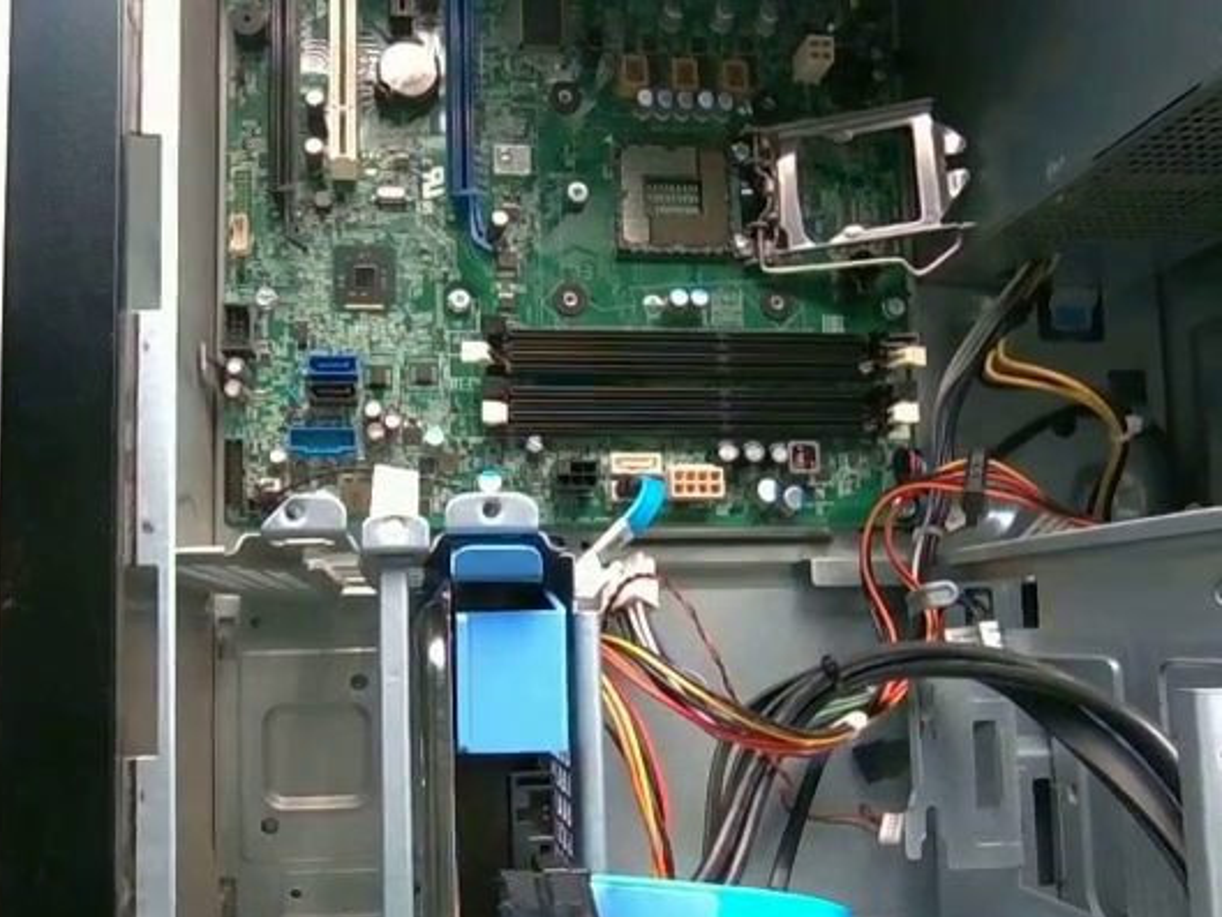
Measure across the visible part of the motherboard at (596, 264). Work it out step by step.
Real span ≈ 23.7 cm
Edge pixels: (225, 264), (897, 264)
Span in the image = 897 - 225 = 672 px
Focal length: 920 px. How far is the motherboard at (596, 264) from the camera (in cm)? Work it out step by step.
Depth = focal length * real span / span in the image = 920 * 23.7 / 672 = 32.4 cm
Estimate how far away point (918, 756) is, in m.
0.276
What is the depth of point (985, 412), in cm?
34.1
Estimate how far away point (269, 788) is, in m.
0.316
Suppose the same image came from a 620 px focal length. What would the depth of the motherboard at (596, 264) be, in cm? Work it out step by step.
Depth = focal length * real span / span in the image = 620 * 23.7 / 672 = 21.9 cm
